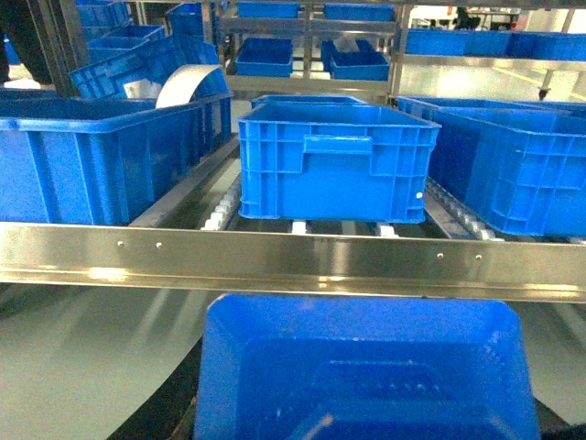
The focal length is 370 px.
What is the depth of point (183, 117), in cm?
81.2
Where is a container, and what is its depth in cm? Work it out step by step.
Position in the image: (320, 160)
Edge pixels: (241, 160), (426, 165)
Apparent size = sqrt((426 - 241)**2 + (165 - 160)**2) = 185 px
Real size ~ 29.3 cm
Depth = focal length * real size / apparent size = 370 * 29.3 / 185 = 58.6 cm
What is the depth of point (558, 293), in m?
0.57
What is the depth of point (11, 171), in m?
0.51
